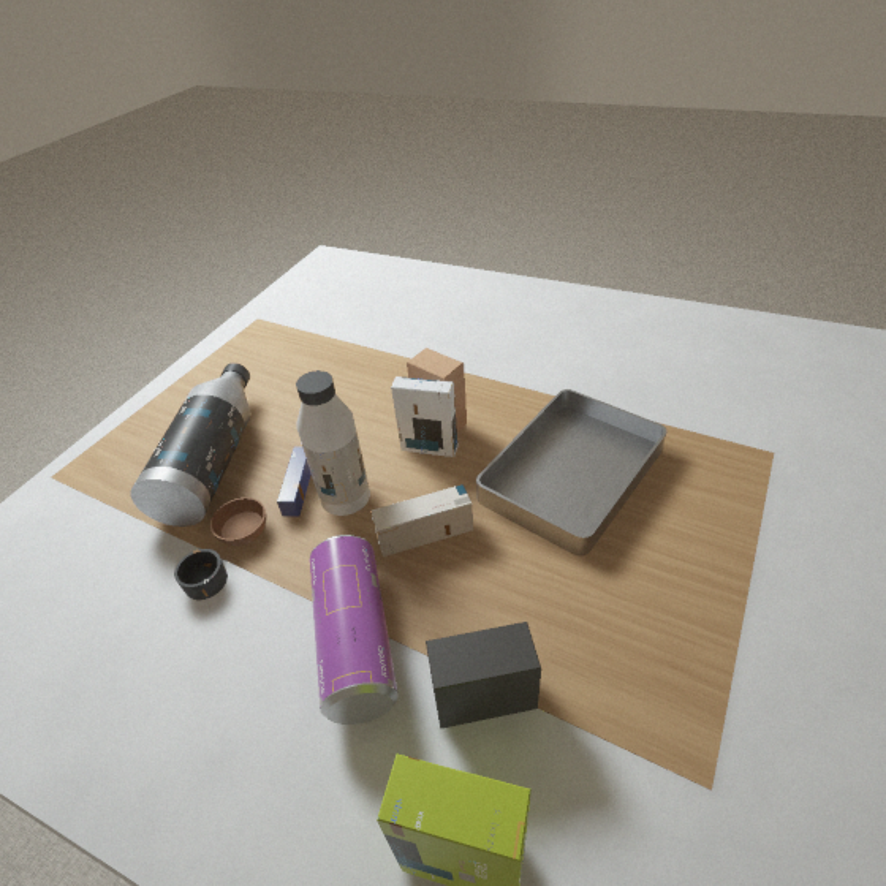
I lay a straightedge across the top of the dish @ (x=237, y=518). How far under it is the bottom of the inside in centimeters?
1.4
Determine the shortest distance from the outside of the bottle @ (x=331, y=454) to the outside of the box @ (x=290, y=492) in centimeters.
1.5
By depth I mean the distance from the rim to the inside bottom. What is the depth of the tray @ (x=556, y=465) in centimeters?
2.3
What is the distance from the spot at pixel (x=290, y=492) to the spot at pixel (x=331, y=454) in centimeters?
7.9
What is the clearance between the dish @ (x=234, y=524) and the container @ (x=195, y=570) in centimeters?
1.4
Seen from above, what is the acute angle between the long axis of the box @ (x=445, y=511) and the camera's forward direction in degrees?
76
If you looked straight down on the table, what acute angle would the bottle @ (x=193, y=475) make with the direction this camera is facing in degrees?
8
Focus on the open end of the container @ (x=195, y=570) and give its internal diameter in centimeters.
3.4
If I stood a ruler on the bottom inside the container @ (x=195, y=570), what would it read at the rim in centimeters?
1.8
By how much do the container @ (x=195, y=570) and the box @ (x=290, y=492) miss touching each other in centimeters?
6.8
